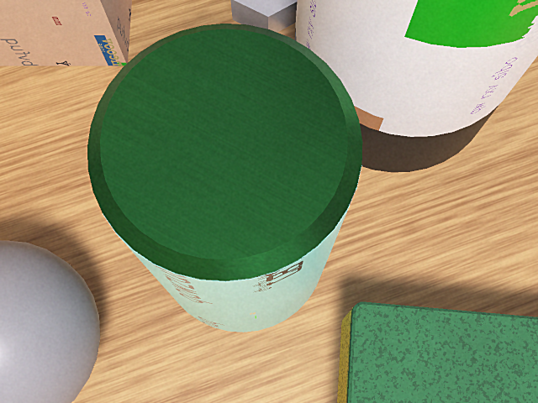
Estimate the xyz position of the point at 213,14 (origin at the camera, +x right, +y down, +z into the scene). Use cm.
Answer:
(-2.5, -8.5, 30.6)

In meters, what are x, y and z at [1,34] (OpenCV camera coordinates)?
(-0.108, -0.068, 0.273)

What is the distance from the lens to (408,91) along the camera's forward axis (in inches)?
8.40

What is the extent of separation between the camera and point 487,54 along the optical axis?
0.622ft

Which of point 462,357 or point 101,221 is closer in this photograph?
point 462,357

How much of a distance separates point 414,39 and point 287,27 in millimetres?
128

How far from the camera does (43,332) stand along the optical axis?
0.21 meters

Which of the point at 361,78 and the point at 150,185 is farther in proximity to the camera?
the point at 361,78

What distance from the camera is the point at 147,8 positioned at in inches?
12.09

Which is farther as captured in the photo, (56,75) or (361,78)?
(56,75)

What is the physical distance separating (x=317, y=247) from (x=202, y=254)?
27 millimetres

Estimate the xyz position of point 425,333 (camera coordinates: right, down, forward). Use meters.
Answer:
(0.053, 0.044, 0.226)

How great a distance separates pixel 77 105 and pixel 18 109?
0.084 ft

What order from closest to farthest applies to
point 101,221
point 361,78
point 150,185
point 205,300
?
point 150,185 → point 205,300 → point 361,78 → point 101,221

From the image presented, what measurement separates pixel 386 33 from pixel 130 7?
156mm

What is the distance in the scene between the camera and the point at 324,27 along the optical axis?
21.2cm

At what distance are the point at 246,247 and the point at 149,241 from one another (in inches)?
0.87

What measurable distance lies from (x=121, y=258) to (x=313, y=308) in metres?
0.08

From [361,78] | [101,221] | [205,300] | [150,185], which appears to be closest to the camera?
[150,185]

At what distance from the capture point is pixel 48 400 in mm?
213

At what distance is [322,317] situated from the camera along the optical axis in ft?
0.88

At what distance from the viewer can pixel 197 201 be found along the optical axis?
15.3 cm

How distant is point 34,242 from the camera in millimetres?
276
